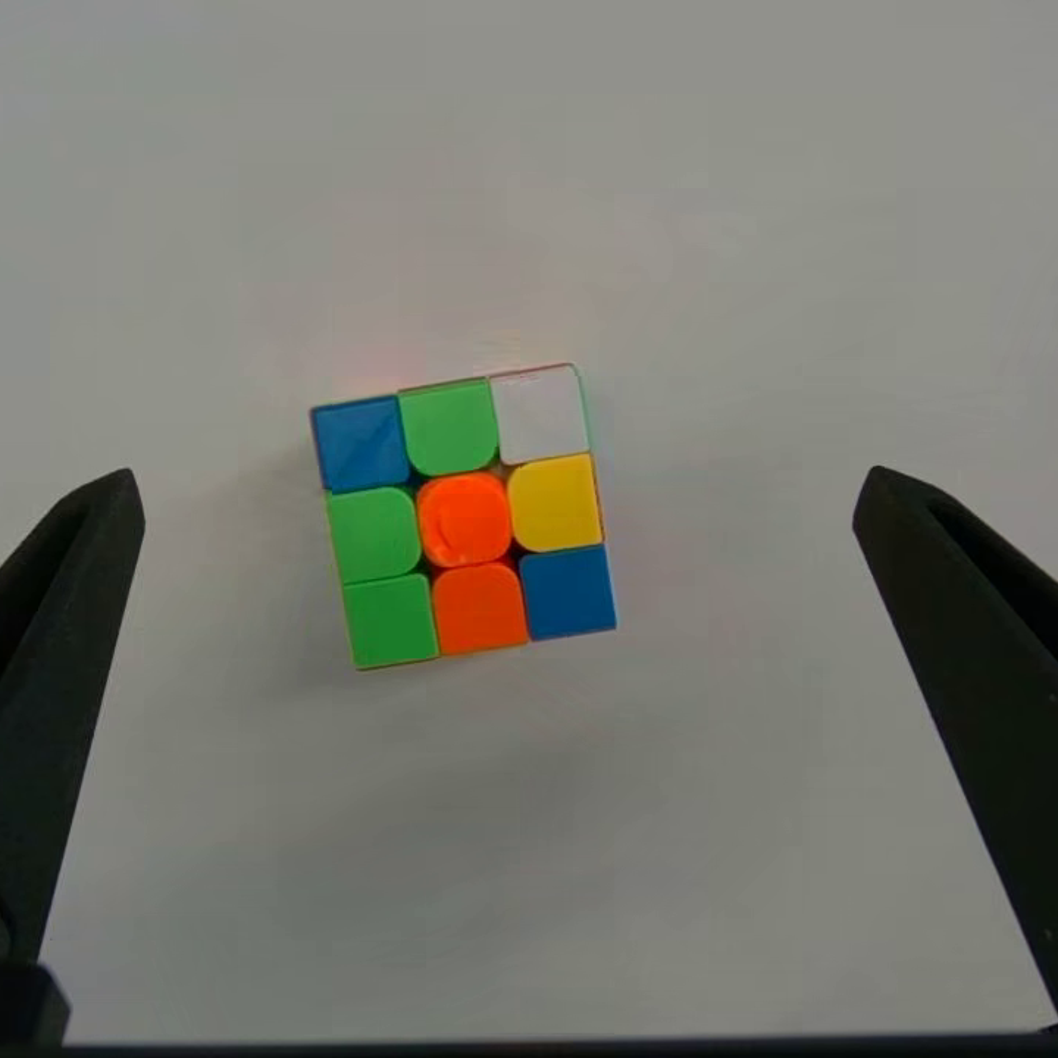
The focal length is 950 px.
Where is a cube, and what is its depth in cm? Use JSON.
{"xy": [462, 504], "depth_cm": 19.6}
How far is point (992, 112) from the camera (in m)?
0.242
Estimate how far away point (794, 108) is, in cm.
24.3
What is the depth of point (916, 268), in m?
0.246
